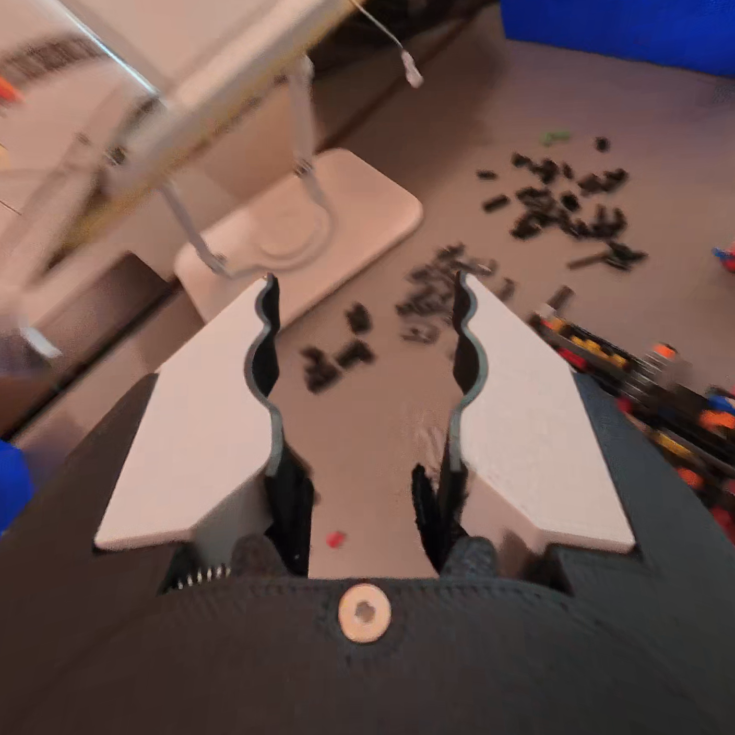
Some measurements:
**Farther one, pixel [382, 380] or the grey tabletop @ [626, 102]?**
the grey tabletop @ [626, 102]

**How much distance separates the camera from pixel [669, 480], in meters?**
roughly 0.071 meters

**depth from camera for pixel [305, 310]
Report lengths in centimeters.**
roughly 36.4 centimeters

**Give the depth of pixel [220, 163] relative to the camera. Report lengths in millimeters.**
roughly 503 millimeters

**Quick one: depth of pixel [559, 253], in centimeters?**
roughly 32.3 centimeters

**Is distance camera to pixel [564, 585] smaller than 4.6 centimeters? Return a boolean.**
false

